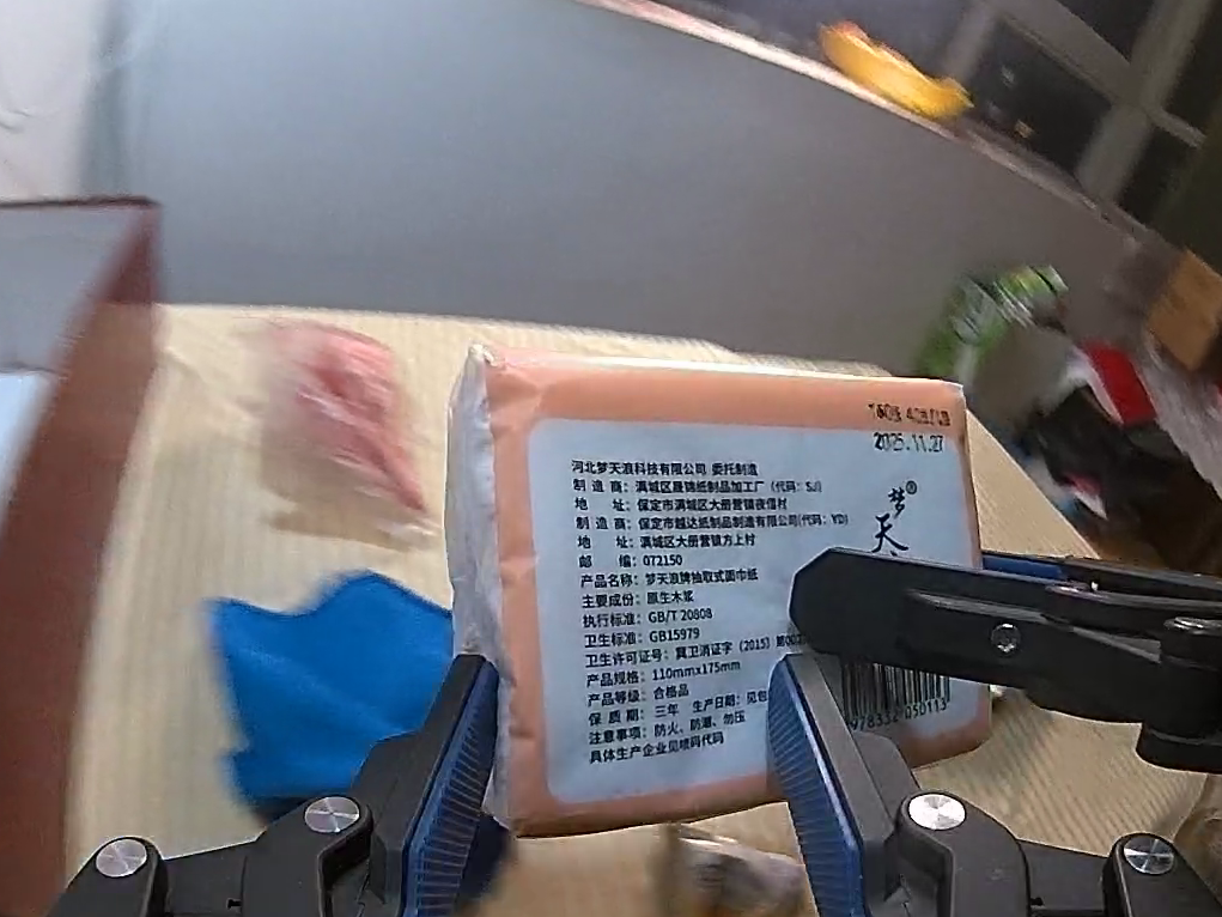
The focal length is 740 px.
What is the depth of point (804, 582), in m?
0.12
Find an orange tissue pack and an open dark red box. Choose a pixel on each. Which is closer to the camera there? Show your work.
Orange tissue pack: at (725, 572), depth ≈ 12.0 cm
Open dark red box: at (89, 450), depth ≈ 21.4 cm
Depths: 12.0 < 21.4
Closer to the camera: orange tissue pack
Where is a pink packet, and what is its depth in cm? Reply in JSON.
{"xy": [354, 405], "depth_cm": 29.2}
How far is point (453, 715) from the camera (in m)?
0.10
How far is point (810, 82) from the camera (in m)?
0.72
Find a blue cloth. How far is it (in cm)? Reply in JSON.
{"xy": [318, 680], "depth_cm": 20.3}
